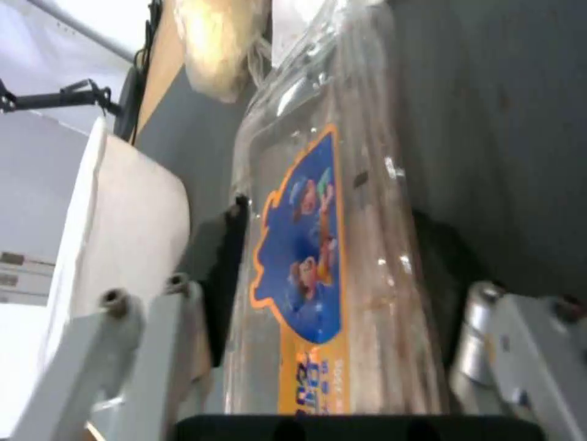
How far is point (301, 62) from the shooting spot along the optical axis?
6.13 inches

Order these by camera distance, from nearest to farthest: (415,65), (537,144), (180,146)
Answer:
(537,144) < (415,65) < (180,146)

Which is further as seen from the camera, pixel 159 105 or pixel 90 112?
pixel 90 112

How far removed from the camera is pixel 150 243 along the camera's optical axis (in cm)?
25.7

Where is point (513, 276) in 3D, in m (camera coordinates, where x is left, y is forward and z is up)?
(-0.070, 0.094, -0.014)

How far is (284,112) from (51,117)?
4.044ft

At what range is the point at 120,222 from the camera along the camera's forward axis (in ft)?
0.785

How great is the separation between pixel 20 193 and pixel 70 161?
0.174 meters

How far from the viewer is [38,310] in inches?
30.99

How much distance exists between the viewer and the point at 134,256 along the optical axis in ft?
0.800

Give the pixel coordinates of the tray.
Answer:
(318,245)

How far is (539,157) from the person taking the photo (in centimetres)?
9.5

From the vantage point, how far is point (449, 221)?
11.0 centimetres

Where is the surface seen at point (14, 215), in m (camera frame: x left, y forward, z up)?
(0.810, 0.853, 0.008)

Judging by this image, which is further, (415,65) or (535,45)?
(415,65)

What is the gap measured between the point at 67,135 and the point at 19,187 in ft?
0.741

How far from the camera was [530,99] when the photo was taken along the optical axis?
9.9 centimetres

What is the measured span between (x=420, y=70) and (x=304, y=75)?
0.055 meters
